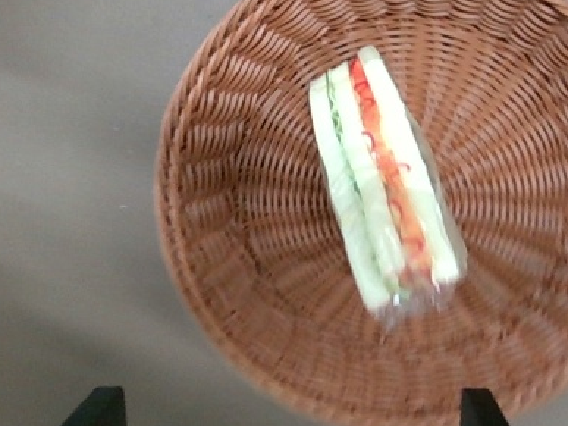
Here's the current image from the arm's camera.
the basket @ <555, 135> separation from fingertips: 10.1 inches
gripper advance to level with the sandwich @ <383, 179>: 4.8 inches
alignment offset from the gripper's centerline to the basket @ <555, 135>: right: 5.7 inches and up: 2.7 inches
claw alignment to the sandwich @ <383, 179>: right: 1.3 inches and up: 2.0 inches
